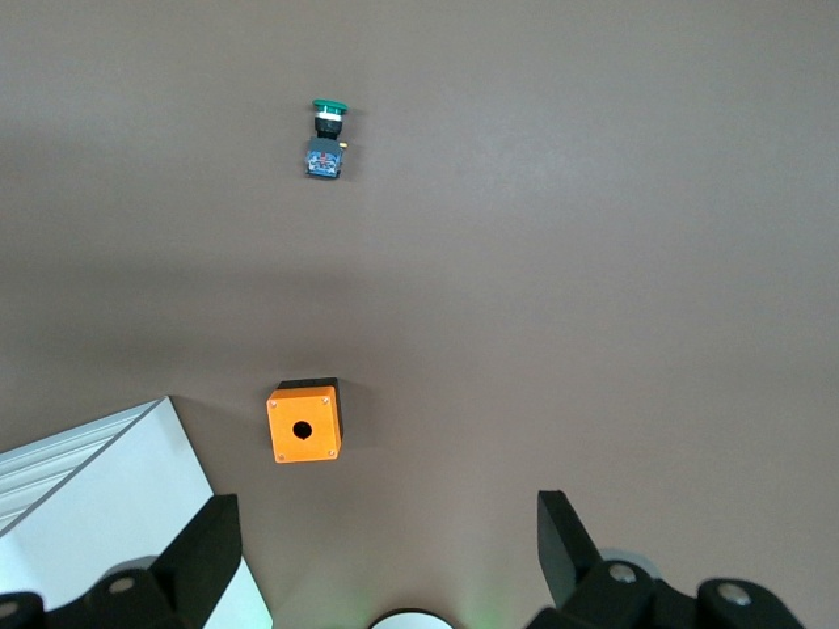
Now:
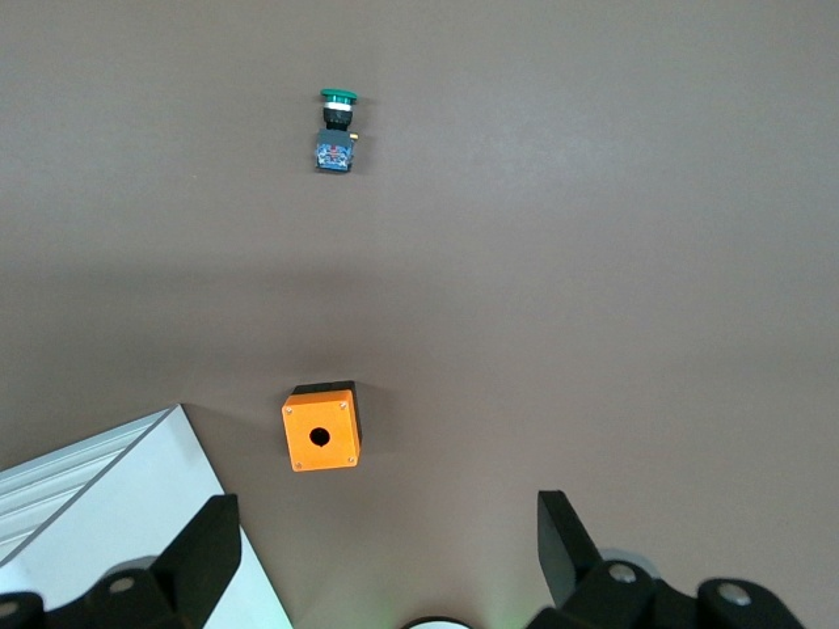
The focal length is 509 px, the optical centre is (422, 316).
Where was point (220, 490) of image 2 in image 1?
[204, 480]
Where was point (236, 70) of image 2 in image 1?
[232, 77]
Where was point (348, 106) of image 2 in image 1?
[338, 116]
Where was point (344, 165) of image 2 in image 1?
[333, 172]
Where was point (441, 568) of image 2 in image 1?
[416, 561]
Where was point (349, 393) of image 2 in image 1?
[332, 389]
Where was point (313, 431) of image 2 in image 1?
[296, 425]
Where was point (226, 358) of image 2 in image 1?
[214, 353]
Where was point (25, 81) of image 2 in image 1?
[28, 81]
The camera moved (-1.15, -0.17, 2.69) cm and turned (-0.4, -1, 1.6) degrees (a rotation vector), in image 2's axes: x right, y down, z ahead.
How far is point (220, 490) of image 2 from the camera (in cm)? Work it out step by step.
Match in image 1: (204, 480)
Lens distortion: small
With the camera's turn undone = (204, 480) rotated by (0.4, 1, -1.6) degrees = (219, 481)
Shift in y = 481 − 490 = -9 px, too small to triangulate
Estimated depth ≈ 62.4 cm
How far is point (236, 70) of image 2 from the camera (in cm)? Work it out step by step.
Match in image 1: (232, 77)
Lens distortion: small
With the camera's turn undone = (232, 77) rotated by (0.4, 1, -1.6) degrees = (235, 79)
Shift in y = 79 − 70 = 9 px, too small to triangulate
Estimated depth ≈ 52.2 cm
